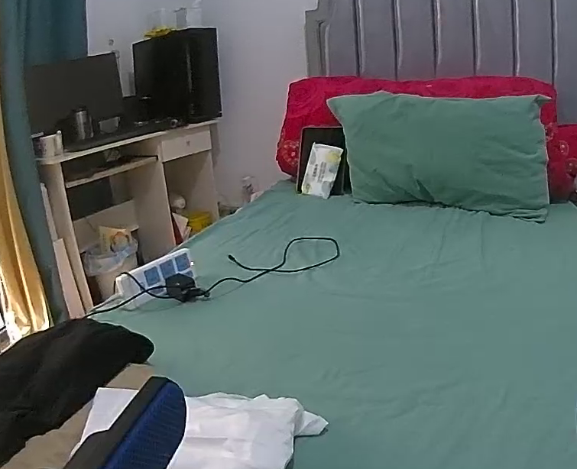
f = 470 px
greater camera distance (pixel (24, 296), pixel (566, 270)) ... Pixel (24, 296).
pixel (35, 396) distance from viewpoint ... 0.5 m.
pixel (163, 229) depth value ... 2.1 m.
viewer distance to pixel (410, 257) ... 1.0 m.
